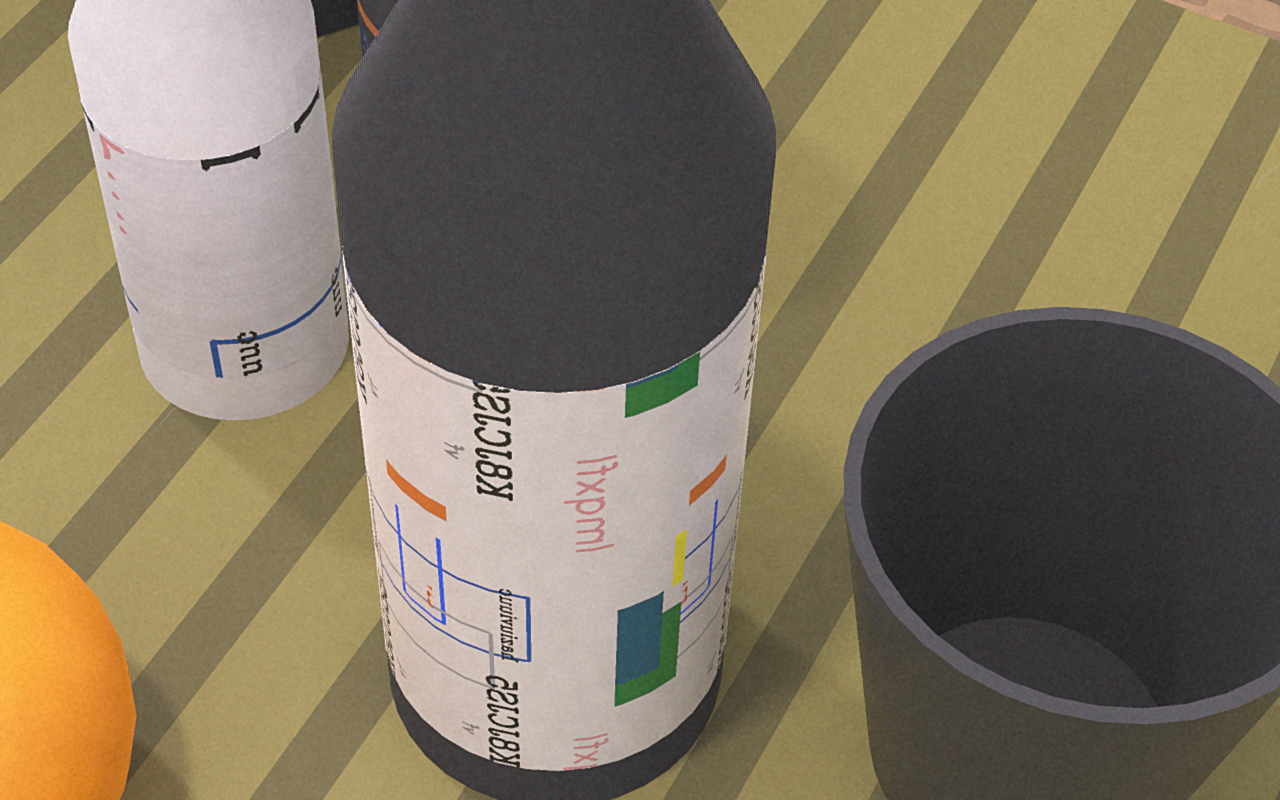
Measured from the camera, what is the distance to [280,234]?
1.537 feet

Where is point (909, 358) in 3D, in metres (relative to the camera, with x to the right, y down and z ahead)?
(0.049, -0.008, 0.415)

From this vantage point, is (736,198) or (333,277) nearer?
(736,198)

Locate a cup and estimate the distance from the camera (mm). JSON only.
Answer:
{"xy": [1064, 559], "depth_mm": 462}

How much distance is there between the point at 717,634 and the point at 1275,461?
0.109 metres

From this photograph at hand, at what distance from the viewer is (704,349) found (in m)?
0.354

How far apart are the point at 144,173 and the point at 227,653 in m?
0.100

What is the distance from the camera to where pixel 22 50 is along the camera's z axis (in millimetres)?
581

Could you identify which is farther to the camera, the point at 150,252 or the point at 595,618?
the point at 150,252

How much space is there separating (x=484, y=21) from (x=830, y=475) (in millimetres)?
209

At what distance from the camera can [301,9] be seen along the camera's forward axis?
445 millimetres

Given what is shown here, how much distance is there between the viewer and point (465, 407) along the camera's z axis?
354 millimetres

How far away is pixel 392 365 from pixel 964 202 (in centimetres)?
23.4

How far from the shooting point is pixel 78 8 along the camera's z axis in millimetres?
438

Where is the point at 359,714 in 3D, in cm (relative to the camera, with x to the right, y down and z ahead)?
(-5.7, 6.4, 46.1)

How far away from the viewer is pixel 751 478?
19.74 inches

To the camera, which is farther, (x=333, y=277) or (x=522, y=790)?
(x=333, y=277)

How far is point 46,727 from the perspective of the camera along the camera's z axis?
389mm
